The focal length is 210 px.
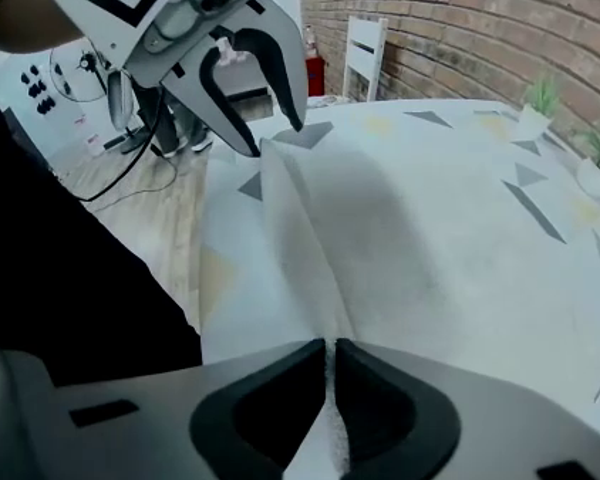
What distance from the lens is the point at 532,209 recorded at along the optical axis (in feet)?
0.48

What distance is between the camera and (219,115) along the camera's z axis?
0.15 m

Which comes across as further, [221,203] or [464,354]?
[221,203]

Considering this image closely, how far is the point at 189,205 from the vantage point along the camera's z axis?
4.350 ft

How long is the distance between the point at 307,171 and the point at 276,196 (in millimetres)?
53

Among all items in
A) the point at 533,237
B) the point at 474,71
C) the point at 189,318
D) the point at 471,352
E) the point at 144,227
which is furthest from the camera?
the point at 144,227

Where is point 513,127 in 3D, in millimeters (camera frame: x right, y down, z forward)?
(369, -205, 240)

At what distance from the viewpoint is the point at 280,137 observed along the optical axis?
257 millimetres

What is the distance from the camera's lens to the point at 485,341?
0.331ft

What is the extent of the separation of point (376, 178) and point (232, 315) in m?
0.17

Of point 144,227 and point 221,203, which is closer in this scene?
point 221,203

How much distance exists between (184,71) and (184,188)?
59.75 inches

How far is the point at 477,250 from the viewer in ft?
0.45

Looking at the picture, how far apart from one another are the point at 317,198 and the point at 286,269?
0.233 feet

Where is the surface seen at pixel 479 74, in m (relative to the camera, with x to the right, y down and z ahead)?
(0.424, -0.416, 0.334)

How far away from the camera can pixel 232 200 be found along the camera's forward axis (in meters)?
0.20

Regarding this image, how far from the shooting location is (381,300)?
13.1 cm

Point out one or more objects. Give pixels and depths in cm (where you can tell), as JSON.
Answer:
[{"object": "towel", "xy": [302, 244], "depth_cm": 16.0}, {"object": "patterned tablecloth", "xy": [587, 253]}]
